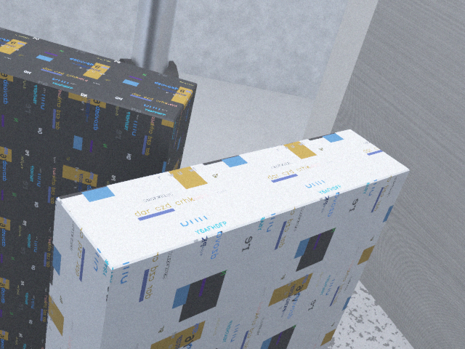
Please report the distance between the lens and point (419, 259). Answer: around 75.8 cm
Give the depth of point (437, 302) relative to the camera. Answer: around 73.4 cm
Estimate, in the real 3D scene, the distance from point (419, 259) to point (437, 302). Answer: around 5.8 cm
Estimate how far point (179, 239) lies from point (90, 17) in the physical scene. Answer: around 280.5 cm
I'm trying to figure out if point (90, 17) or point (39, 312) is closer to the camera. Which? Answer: point (39, 312)
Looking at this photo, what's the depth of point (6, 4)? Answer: around 281.4 cm
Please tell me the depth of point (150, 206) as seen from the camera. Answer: around 27.0 cm
